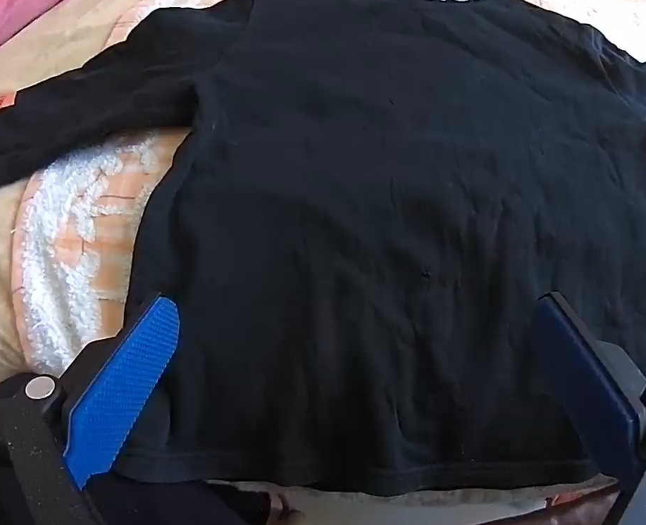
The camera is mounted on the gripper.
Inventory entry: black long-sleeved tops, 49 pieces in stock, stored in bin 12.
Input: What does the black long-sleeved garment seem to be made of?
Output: It seems to be made of a soft knit fabric.
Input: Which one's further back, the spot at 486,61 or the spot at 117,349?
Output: The spot at 486,61
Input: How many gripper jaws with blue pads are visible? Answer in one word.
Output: Two
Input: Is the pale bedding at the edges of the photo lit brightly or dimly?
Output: Brightly lit
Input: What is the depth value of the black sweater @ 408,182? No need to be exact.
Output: 11 inches
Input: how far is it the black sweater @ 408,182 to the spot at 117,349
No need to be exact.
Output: 9 inches
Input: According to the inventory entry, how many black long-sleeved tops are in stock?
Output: 49 pieces
